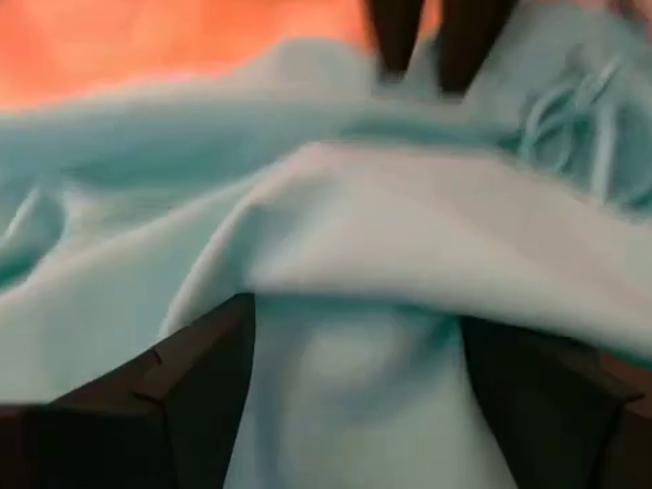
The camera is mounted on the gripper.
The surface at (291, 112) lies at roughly 160 mm from the camera.
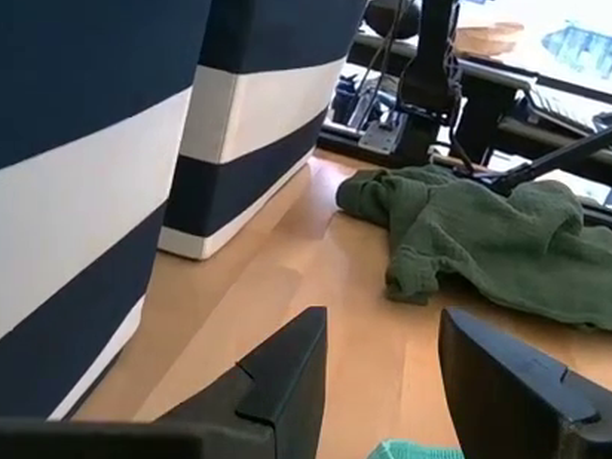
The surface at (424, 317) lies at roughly 381 mm from the camera.
